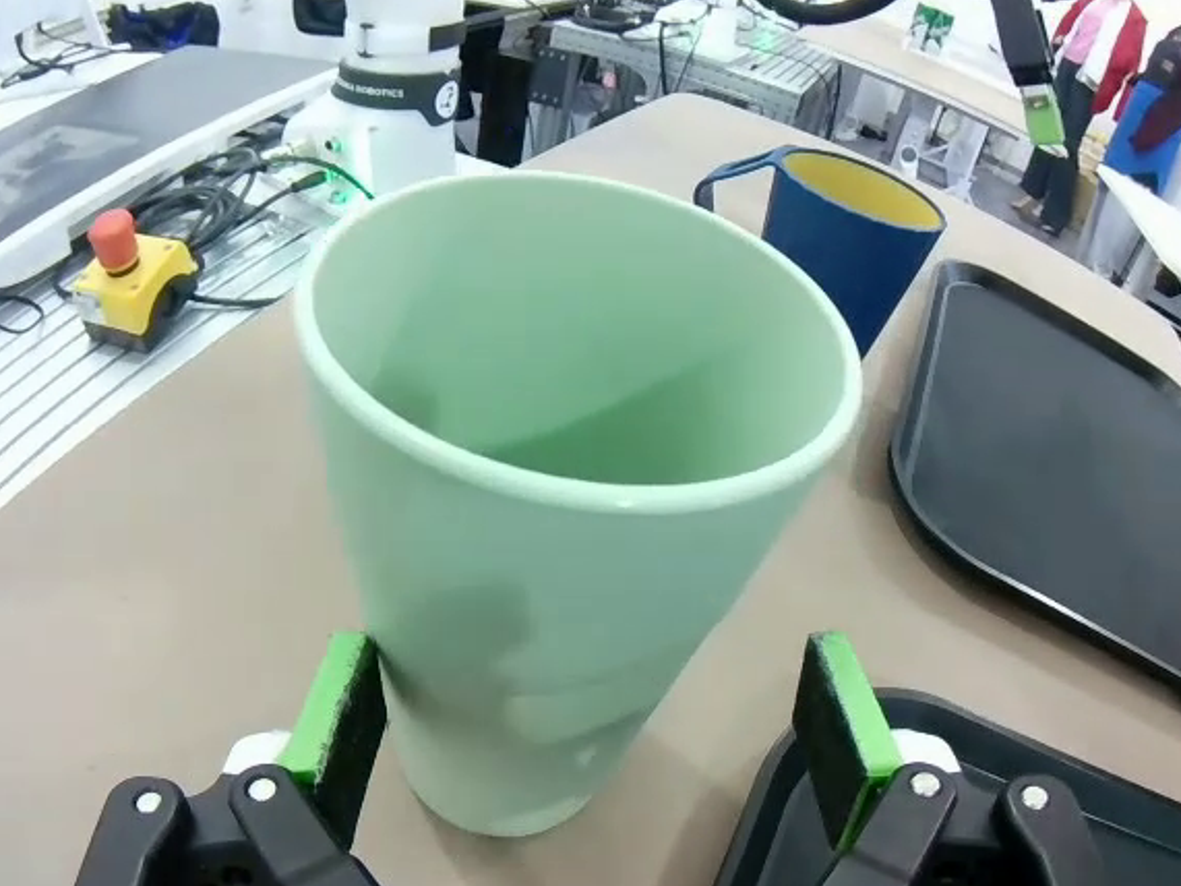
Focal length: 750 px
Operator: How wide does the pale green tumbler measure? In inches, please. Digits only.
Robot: 3.0
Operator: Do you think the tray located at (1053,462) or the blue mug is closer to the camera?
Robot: blue mug
